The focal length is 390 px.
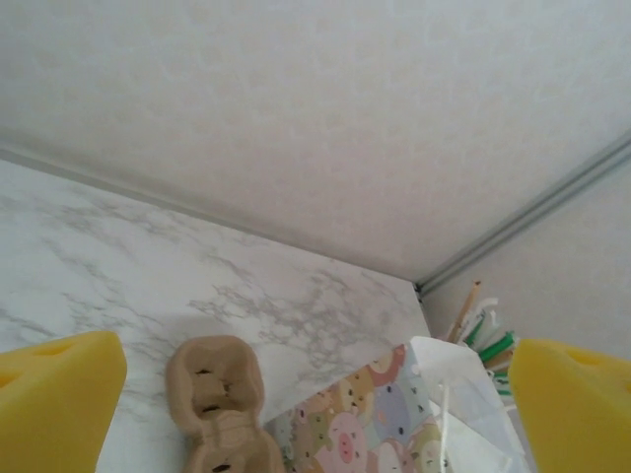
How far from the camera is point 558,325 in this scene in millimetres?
724

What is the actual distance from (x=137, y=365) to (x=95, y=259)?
154 millimetres

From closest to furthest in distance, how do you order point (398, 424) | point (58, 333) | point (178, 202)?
point (398, 424), point (58, 333), point (178, 202)

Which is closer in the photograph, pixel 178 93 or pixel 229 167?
pixel 178 93

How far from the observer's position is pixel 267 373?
22.06 inches

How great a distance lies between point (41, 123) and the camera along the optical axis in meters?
0.517

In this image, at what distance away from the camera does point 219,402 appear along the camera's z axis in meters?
0.463

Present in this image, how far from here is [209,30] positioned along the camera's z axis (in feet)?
1.478

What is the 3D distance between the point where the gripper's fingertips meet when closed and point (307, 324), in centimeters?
58.1

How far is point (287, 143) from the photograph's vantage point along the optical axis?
1.954ft

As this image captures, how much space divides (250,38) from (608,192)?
69.5 cm

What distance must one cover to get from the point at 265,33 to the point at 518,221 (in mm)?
649

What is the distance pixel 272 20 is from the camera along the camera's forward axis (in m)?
0.450

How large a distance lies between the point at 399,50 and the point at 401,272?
0.559 metres

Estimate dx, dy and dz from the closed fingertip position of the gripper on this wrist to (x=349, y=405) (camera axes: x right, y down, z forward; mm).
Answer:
(35, 143, 295)

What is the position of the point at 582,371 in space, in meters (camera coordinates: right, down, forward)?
(0.050, 0.026, 0.072)

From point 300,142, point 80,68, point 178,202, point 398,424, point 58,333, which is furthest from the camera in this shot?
point 178,202

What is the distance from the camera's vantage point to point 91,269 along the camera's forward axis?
1.634 feet

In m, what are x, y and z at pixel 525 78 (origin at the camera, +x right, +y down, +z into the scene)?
(0.309, -0.229, 0.558)

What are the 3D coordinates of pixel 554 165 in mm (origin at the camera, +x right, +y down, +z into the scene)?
(452, -131, 720)

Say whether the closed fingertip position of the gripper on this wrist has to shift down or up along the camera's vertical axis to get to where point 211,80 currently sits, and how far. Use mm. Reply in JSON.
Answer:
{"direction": "up", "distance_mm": 231}

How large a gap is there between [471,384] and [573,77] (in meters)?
0.479

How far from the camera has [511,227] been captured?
83.0cm

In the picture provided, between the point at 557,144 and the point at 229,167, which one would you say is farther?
the point at 557,144

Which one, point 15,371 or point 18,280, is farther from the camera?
point 18,280

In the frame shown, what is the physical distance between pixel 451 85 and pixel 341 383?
433 mm

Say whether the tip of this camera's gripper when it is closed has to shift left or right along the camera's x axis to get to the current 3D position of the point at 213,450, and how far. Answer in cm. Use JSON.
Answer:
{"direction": "left", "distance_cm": 10.5}
